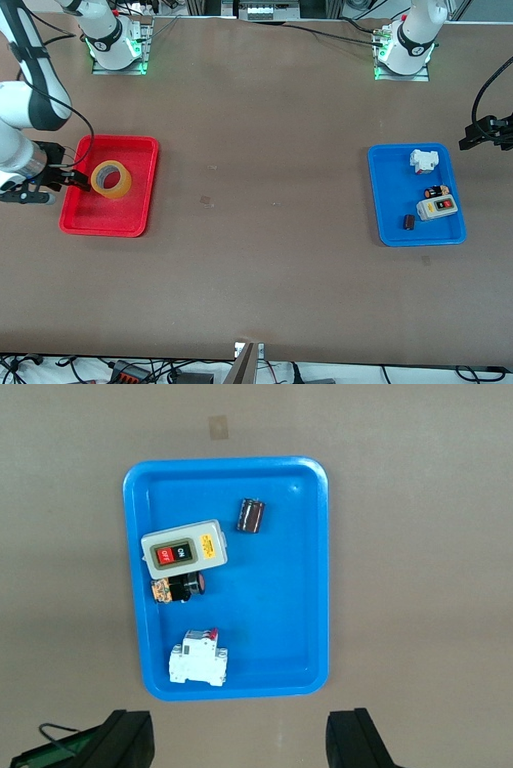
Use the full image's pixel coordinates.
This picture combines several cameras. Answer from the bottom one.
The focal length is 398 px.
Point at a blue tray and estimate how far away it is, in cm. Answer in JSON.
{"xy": [227, 462], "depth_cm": 50.1}
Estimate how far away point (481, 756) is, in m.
0.64
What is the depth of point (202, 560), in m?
0.50
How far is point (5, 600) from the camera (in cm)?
55.5
